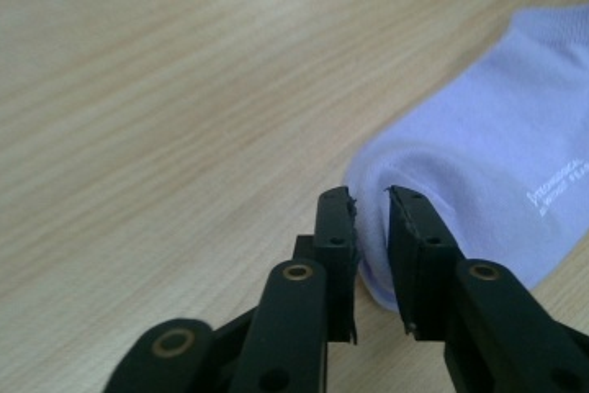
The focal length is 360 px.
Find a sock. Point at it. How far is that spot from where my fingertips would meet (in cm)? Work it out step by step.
Where the fingertips would meet: at (364, 203), depth ≈ 11.2 cm
Sock: at (535, 136), depth ≈ 15.3 cm
Ahead = object depth - fingertip depth = 15.3 - 11.2 = 4.1 cm
Right of the fingertips ≈ 7.8 cm
Down from the fingertips ≈ -2.8 cm
Straight-line distance = √(ahead² + right² + down²) = √(4.1² + 7.8² + (-2.8)²) = 9.2 cm
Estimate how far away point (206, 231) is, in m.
0.133
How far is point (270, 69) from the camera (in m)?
0.162
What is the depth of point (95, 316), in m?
0.120
